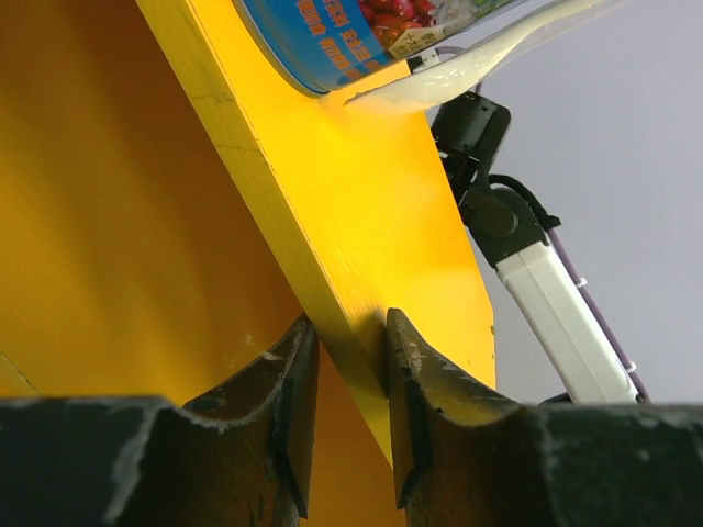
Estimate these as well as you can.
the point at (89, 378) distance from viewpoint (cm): 20.9
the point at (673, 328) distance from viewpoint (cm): 68.8
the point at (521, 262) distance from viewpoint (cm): 40.5
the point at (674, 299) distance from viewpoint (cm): 68.2
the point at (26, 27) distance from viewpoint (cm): 21.8
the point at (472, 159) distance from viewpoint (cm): 41.1
